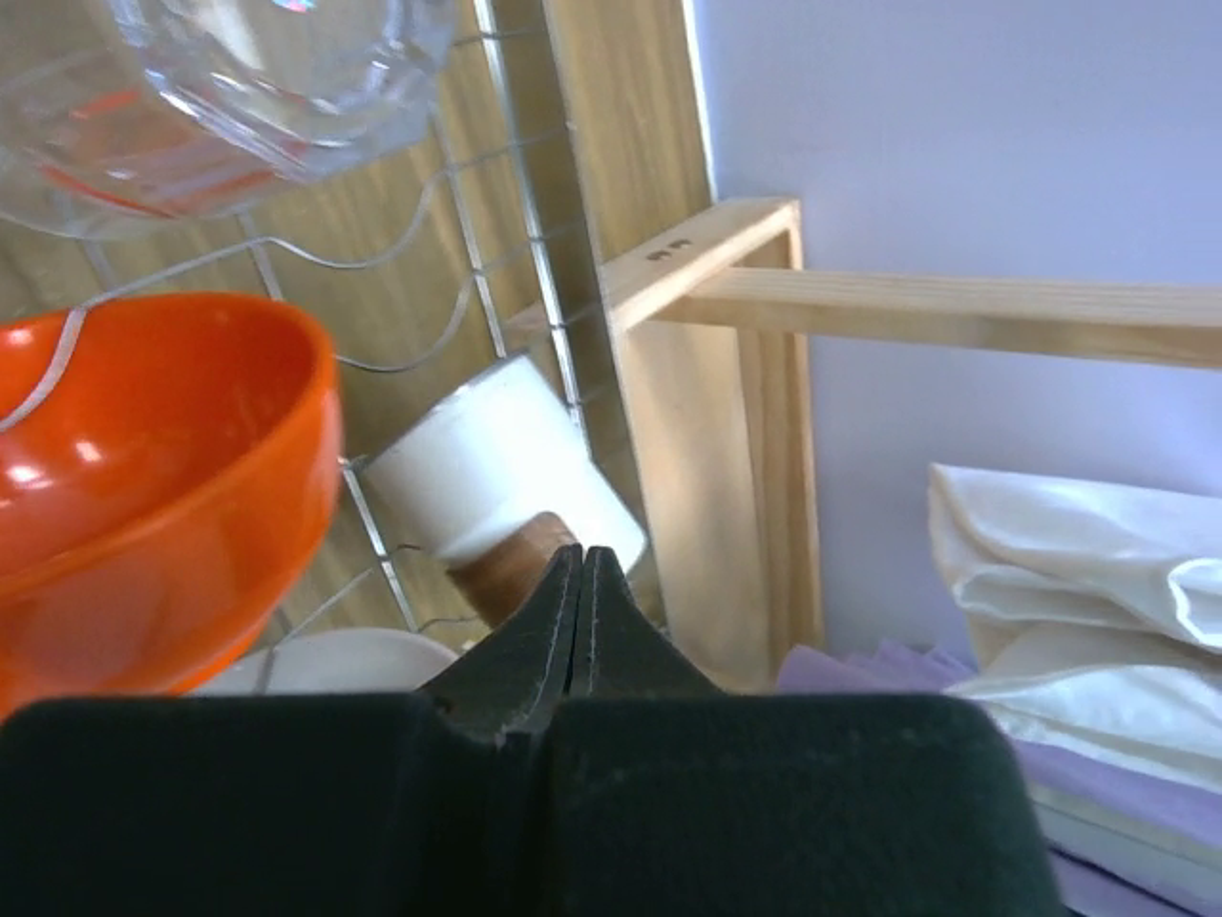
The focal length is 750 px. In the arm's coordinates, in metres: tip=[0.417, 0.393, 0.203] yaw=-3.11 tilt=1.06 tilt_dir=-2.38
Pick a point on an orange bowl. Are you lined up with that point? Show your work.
Orange bowl: at (111, 597)
Spot straight below the gripper: (170, 444)
Error right in the image ≈ -0.066 m
Error up in the image ≈ 0.003 m
Image right, in the arm's axes = (cos(yaw), sin(yaw)) = (cos(-3.11), sin(-3.11)) = (-1.000, -0.032)
Image up, in the arm's axes = (-sin(yaw), cos(yaw)) = (0.032, -1.000)
Move = error right × image right + error up × image up = -0.066 × (-1.000, -0.032) + 0.003 × (0.032, -1.000) = (0.066, -0.001) m
Goal = tip + move = (0.417, 0.393) + (0.066, -0.001) = (0.483, 0.392) m
Distance to move = √(0.066² + (-0.001)²) = 0.066 m
Lined up (within 0.02 m)? 0.066 ≥ 0.02, so no
